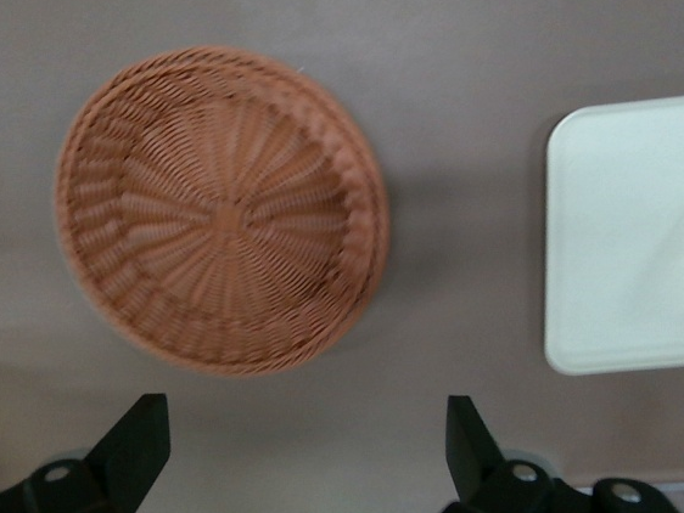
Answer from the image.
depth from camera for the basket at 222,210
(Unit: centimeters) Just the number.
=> 44.9
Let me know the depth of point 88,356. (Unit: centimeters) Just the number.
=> 52.3
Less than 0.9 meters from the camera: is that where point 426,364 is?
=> yes
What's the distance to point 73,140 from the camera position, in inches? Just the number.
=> 15.4
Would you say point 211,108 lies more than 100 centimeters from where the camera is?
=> no
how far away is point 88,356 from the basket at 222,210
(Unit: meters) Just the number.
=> 0.239
